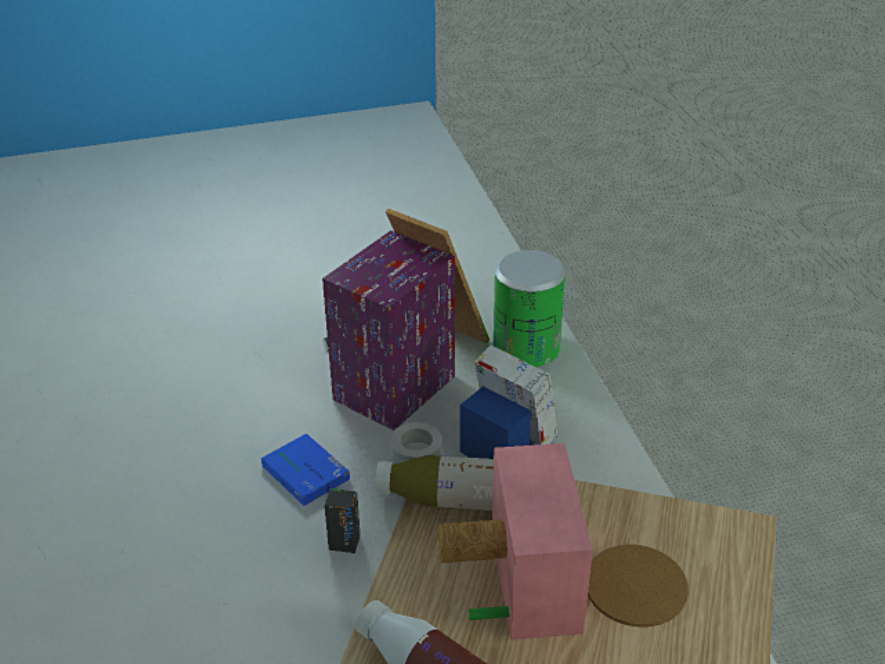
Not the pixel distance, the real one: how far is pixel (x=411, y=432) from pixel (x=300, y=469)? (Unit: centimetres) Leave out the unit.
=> 12
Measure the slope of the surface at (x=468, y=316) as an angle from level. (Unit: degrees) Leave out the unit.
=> 67
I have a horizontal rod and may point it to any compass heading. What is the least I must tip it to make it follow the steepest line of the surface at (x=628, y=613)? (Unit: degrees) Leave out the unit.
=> 1
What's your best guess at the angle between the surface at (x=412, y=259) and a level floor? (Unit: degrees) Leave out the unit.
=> 0
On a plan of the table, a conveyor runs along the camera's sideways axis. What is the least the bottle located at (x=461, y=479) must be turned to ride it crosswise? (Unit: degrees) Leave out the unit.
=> 84
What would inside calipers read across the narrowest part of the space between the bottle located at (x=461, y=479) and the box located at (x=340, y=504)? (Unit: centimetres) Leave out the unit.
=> 4
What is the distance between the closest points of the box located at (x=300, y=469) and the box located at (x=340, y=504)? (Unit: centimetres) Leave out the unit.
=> 5
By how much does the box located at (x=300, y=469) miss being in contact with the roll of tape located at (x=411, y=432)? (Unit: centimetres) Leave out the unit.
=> 5
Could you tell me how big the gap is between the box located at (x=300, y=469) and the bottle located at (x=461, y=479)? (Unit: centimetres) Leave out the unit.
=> 3
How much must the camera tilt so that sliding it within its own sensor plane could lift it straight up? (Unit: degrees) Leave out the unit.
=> 37
